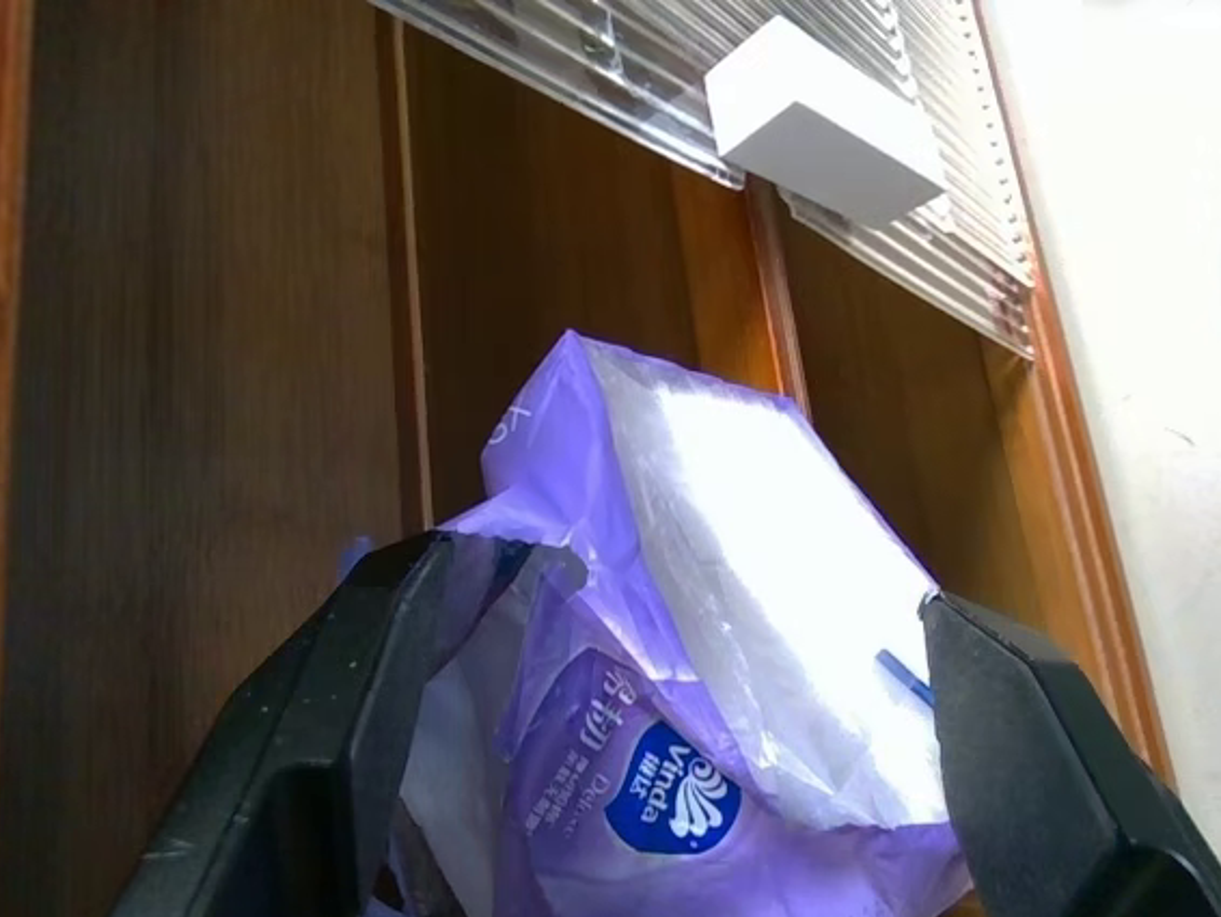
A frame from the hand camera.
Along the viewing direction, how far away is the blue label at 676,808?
about 10.1 cm
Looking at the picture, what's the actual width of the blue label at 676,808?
about 1.4 cm
